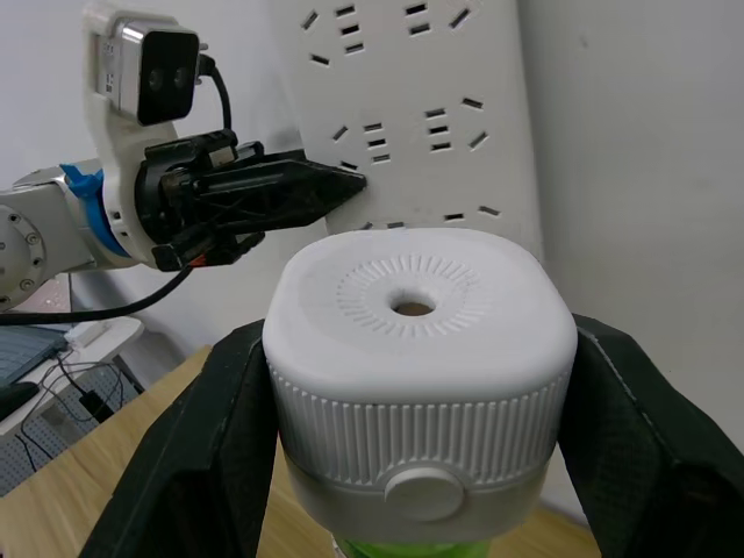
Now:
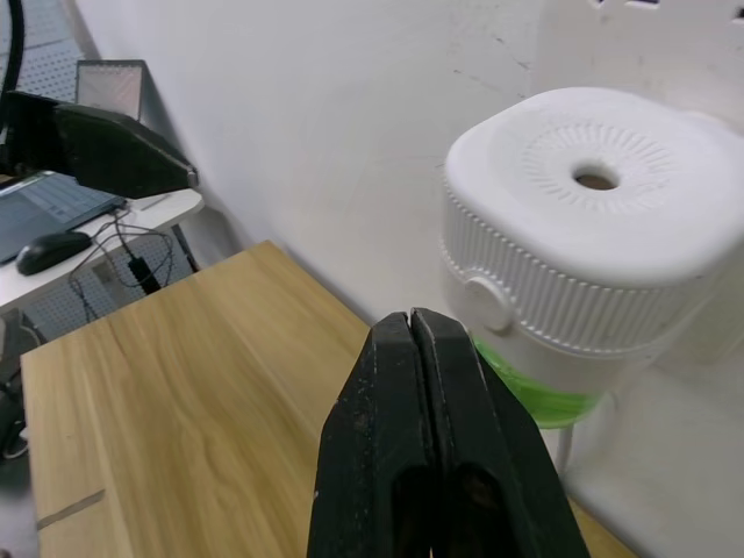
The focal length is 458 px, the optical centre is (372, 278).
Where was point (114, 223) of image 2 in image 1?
[59, 365]
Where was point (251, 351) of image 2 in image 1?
hidden
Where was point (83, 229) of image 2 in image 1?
[27, 378]
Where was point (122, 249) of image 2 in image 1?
[71, 387]
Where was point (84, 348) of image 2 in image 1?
[52, 481]
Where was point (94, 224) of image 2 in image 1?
[38, 371]
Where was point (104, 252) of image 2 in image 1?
[53, 395]
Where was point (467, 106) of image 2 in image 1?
hidden
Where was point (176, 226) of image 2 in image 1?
[118, 357]
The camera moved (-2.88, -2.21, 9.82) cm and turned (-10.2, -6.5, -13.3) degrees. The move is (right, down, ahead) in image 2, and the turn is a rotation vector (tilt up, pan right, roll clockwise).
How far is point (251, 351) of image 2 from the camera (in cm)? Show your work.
Same point in image 1: hidden, so can't triangulate
Depth by eye: about 42.0 cm
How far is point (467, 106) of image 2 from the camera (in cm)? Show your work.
Same point in image 1: hidden, so can't triangulate
Depth by eye: about 21.0 cm
